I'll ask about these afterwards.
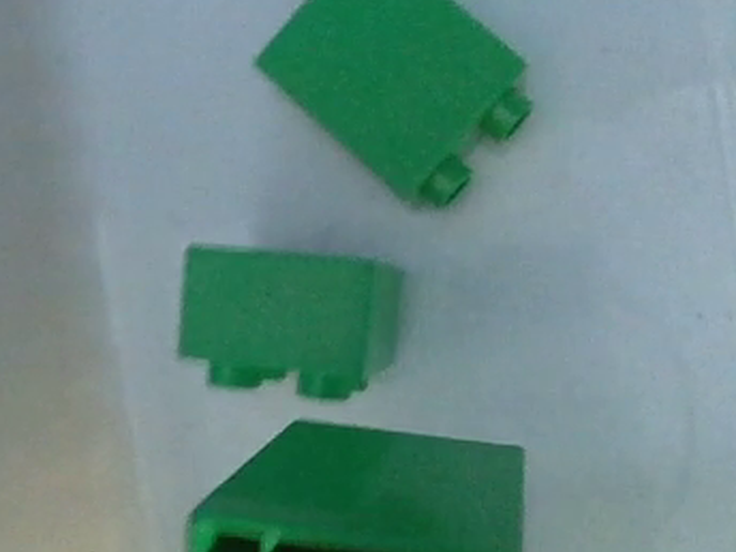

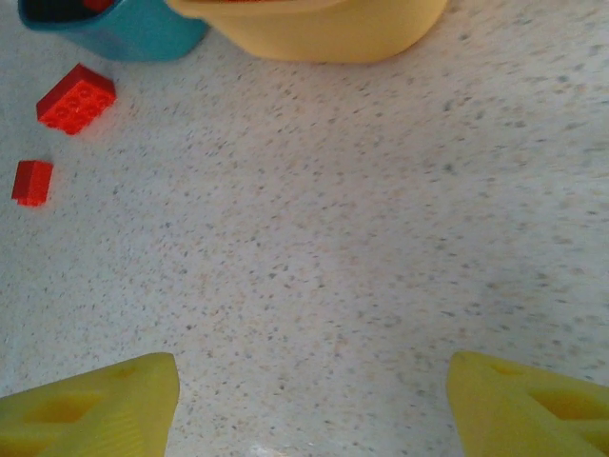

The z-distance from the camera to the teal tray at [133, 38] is 25.2 centimetres.
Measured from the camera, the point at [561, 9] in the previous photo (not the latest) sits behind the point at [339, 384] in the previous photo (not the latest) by 2.1 centimetres.
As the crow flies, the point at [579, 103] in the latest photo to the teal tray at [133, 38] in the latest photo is 26.5 centimetres.
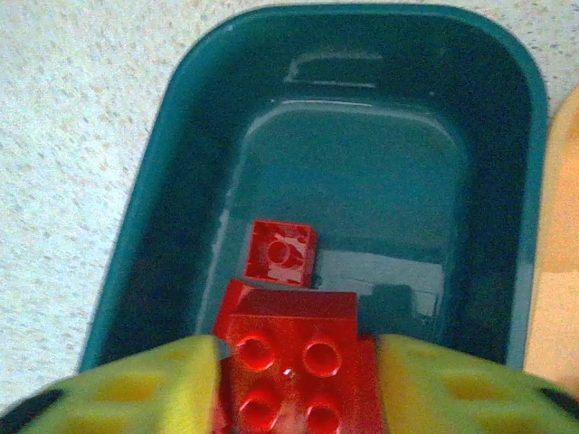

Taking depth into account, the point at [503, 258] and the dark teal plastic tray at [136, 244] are 15.5 centimetres apart.
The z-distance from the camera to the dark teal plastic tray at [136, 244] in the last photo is 16.4 centimetres.
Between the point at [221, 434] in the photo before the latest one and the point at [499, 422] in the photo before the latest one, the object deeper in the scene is the point at [221, 434] in the photo before the latest one.
